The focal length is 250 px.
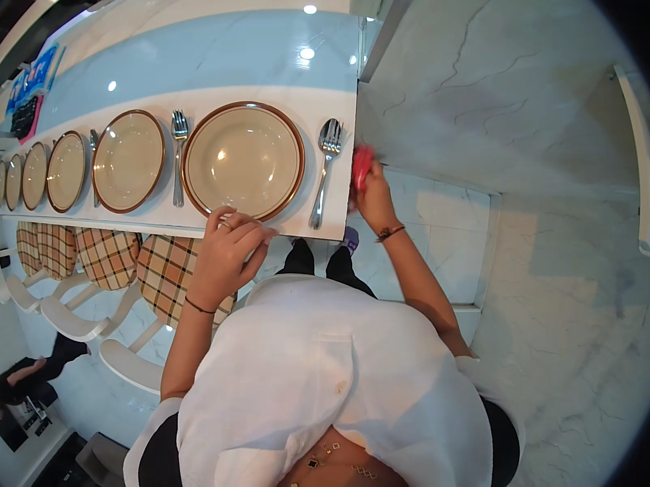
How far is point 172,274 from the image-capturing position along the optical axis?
0.692m

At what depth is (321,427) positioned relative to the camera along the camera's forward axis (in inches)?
4.89

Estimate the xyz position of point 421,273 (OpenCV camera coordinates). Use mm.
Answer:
(173, 52, 419)

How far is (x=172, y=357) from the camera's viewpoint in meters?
0.298

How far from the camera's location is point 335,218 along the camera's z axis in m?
0.429

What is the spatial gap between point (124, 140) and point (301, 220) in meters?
0.404

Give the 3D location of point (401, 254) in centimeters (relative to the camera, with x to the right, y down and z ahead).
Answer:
(13.7, 2.0, 43.5)

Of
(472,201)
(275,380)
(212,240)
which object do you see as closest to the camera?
(275,380)

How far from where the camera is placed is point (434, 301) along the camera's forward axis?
0.396m

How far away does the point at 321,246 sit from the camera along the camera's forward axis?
1363mm

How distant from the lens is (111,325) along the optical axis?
0.508 meters

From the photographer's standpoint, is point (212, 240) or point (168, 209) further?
point (168, 209)

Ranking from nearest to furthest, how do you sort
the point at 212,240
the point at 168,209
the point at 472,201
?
the point at 212,240, the point at 168,209, the point at 472,201

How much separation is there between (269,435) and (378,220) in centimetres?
38.2

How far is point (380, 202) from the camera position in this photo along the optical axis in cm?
44.4

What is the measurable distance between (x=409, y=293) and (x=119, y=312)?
2.779 feet

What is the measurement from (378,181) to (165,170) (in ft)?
1.322

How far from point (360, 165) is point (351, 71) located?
188 millimetres

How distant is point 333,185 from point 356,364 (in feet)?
1.004

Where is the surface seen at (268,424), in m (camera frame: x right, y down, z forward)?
(-0.036, 0.127, 0.137)

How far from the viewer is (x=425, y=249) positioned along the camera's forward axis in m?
1.478

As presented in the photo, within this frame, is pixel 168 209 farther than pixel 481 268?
No
